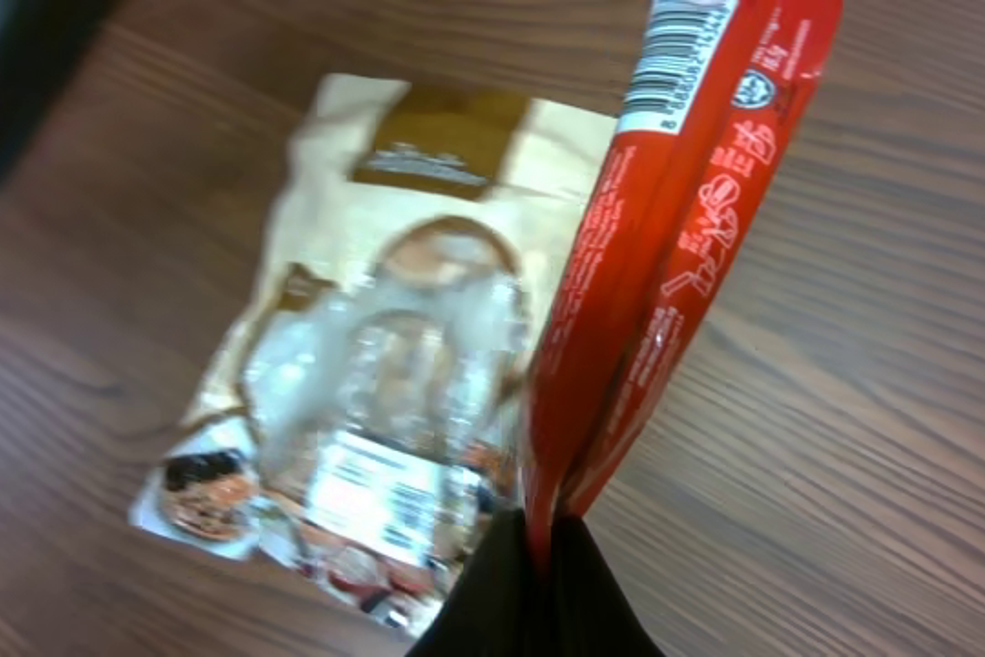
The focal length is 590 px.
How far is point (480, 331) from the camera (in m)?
0.241
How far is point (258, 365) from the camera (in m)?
0.261
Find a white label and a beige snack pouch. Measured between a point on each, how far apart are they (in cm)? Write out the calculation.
White label: at (374, 495), depth ≈ 22.3 cm
Beige snack pouch: at (338, 468), depth ≈ 22.4 cm
Difference in the image plane ≈ 1.7 cm
Depth difference = 22.4 - 22.3 = 0.1 cm
Straight-line distance = sqrt(difference in the image plane^2 + depth difference^2) = sqrt(1.7^2 + 0.1^2) = 1.7 cm
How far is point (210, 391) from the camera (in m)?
0.266
